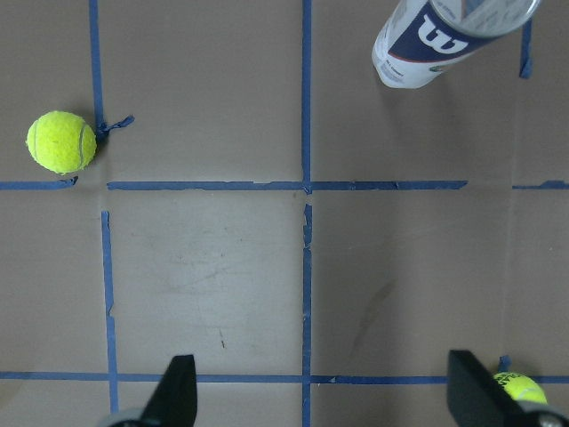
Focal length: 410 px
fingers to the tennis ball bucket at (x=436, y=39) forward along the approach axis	14.4 cm
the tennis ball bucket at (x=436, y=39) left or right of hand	right
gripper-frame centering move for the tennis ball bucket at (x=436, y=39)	right by 9.3 cm and up by 16.6 cm
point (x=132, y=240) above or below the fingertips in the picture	above
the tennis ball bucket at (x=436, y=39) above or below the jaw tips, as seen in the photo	above
